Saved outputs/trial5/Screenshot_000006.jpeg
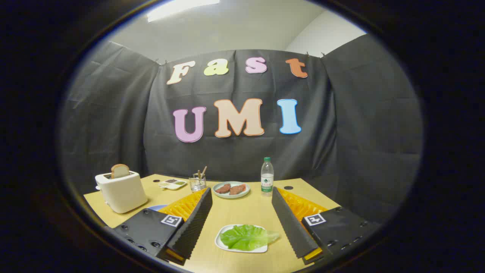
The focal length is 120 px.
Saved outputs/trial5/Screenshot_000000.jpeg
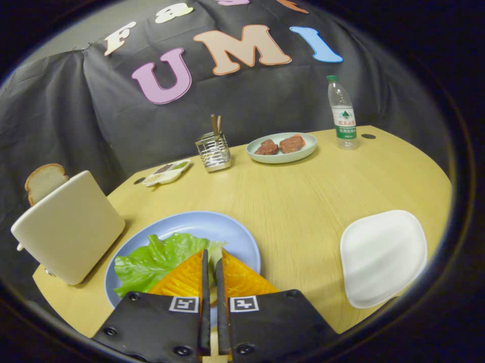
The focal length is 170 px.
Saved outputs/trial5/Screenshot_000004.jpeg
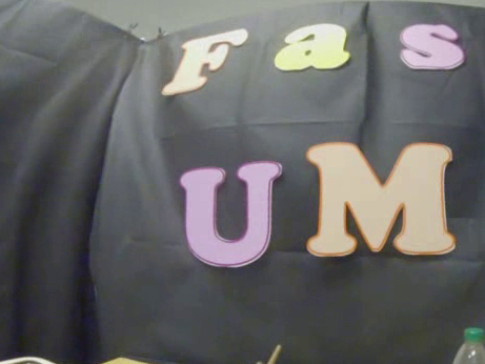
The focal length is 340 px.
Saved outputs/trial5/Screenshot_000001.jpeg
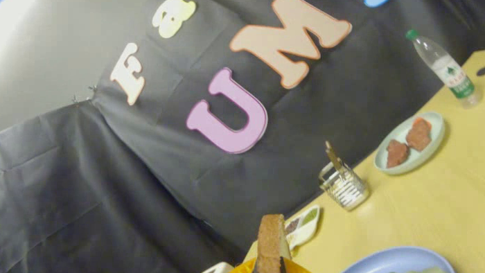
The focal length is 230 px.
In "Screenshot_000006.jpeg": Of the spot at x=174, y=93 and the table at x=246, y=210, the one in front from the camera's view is the table at x=246, y=210.
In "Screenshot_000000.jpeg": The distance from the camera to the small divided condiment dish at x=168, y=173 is 21.9 in.
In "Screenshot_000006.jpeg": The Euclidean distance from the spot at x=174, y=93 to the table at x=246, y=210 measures 49.9 in.
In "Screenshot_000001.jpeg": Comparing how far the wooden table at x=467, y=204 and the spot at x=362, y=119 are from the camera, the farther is the spot at x=362, y=119.
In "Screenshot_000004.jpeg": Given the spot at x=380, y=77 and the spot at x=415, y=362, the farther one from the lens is the spot at x=380, y=77.
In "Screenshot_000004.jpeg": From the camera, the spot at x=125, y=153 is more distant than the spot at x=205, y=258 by 8.7 in.
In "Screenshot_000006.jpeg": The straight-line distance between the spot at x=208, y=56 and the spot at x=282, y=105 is 40.6 in.
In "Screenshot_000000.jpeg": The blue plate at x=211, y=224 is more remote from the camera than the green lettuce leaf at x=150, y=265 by 3.4 in.
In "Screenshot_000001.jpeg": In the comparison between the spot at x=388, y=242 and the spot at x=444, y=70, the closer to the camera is the spot at x=388, y=242.
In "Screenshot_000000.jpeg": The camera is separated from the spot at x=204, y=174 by 19.9 in.
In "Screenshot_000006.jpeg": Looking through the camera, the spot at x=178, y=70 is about 40.0 in away.
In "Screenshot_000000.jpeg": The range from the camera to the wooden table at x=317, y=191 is 11.0 in.
